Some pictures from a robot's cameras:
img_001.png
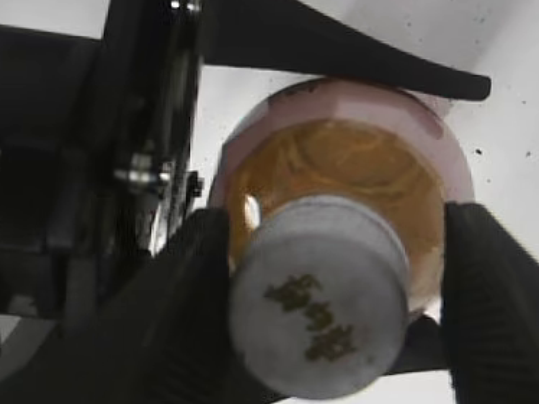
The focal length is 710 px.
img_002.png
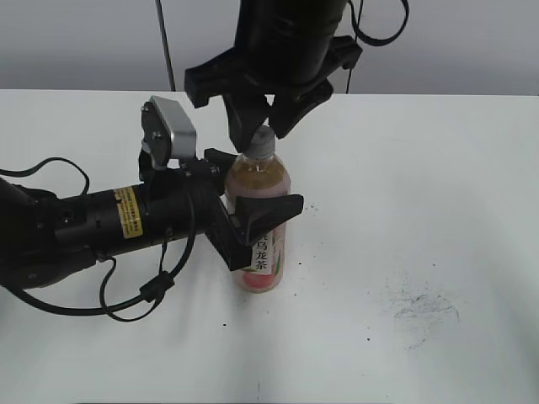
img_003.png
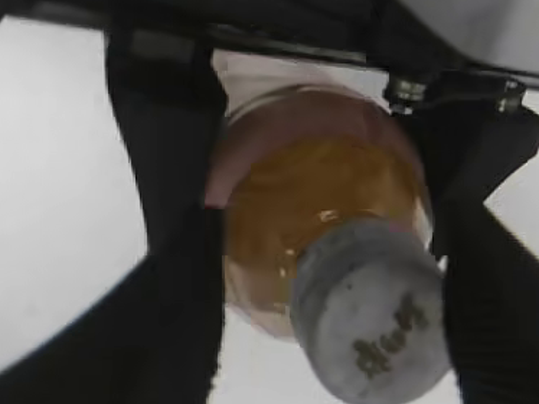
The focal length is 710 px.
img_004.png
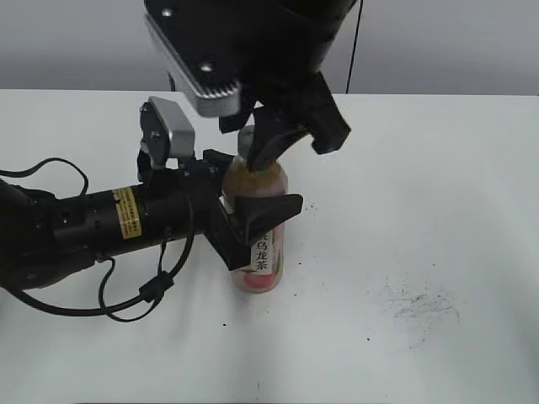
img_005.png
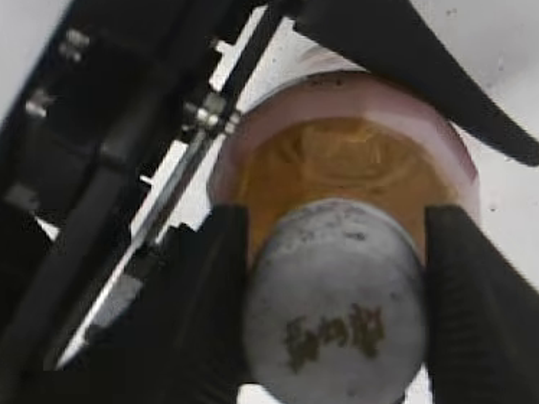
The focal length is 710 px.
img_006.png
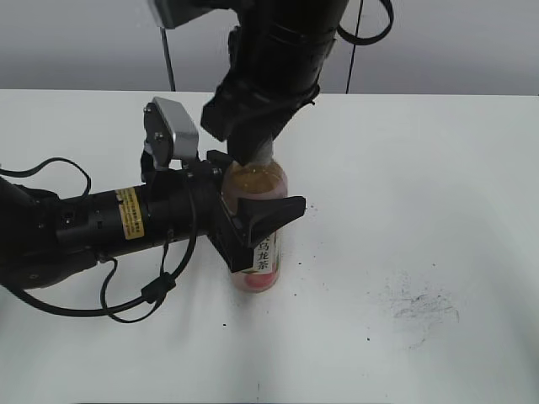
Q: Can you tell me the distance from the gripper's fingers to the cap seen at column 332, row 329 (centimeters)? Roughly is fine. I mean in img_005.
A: 2 centimeters
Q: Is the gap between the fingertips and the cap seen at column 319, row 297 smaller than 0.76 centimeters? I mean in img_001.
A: no
